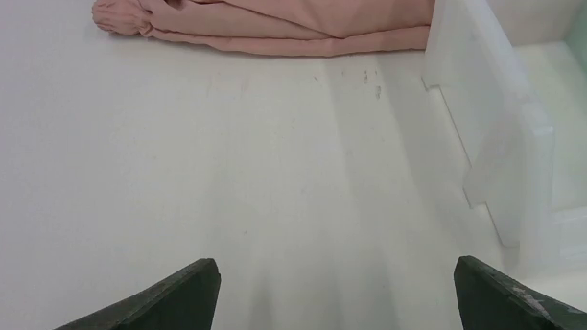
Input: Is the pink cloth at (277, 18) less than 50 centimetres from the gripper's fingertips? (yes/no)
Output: yes
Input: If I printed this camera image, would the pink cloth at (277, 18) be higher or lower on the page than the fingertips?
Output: higher
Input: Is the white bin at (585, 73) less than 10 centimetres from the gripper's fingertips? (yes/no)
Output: no
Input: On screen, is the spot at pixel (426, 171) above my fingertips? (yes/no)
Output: yes
